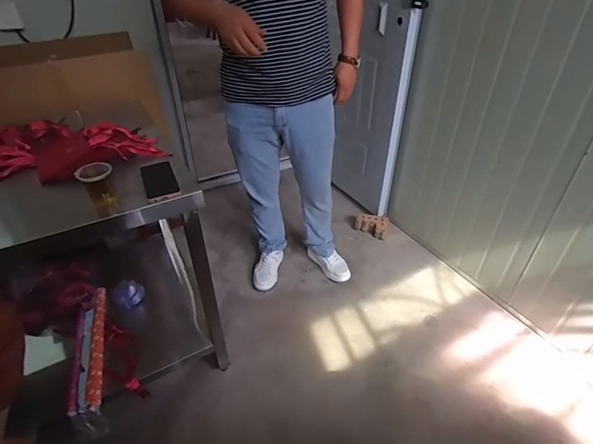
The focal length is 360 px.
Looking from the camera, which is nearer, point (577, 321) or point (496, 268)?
point (577, 321)

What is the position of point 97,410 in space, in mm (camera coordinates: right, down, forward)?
(-591, 561, 1081)

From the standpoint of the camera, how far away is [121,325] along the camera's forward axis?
135.0 cm

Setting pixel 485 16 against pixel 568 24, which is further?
pixel 485 16

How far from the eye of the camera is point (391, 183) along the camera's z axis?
2003mm

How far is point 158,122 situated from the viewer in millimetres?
1631

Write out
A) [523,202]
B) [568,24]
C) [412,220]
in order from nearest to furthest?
[568,24]
[523,202]
[412,220]

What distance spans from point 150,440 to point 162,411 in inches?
3.63

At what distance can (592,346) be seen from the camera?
133.7 cm

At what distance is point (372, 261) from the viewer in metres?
1.98

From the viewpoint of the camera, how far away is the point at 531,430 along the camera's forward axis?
1.24m

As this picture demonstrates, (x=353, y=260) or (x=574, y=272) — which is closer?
(x=574, y=272)

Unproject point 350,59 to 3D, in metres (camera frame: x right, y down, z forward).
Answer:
(0.185, -0.556, 1.239)

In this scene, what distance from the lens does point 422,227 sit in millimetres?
1943

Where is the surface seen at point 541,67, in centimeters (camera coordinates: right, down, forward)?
(81.7, -51.6, 121.0)

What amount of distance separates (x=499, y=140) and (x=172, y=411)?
1.58 meters

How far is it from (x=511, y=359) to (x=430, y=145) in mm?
982

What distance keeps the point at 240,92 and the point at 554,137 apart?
1.08 meters

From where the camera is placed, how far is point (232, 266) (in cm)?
182.2

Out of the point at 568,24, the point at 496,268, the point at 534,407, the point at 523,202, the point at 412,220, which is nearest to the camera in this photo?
the point at 568,24

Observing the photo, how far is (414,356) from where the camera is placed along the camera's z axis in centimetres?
143.7

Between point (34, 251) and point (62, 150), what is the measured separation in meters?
0.33

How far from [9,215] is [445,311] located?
1.59m
